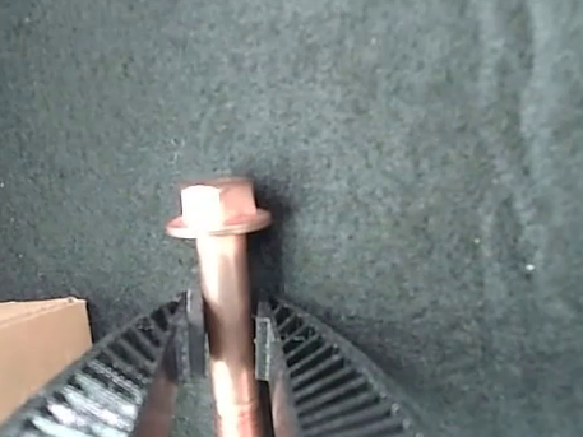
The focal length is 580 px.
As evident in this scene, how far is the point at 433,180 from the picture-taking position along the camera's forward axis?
0.118m

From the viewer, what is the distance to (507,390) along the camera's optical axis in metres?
0.121

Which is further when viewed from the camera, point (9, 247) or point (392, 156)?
point (9, 247)

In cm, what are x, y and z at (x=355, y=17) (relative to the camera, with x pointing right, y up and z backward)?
(1.3, 4.1, -11.8)

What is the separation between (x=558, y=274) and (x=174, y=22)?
98 millimetres

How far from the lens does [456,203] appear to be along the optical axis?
0.117 meters

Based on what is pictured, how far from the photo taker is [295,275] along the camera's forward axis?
13.6 cm

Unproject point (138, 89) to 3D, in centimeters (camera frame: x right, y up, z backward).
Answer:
(-3.9, 3.3, -14.3)

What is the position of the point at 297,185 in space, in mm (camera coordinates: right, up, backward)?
(1, 7, -130)

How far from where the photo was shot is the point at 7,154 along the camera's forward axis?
166 millimetres

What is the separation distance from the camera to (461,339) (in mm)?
123

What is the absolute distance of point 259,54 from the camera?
0.127 meters

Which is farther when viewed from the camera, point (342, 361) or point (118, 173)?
point (118, 173)

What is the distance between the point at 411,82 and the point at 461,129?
1.3cm

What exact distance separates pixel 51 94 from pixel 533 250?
12.6 cm

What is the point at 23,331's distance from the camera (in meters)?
0.148

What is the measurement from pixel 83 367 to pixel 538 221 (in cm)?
8.6

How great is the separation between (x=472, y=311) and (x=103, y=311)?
3.98 inches

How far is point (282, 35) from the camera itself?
0.408ft

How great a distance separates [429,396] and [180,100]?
0.088 metres
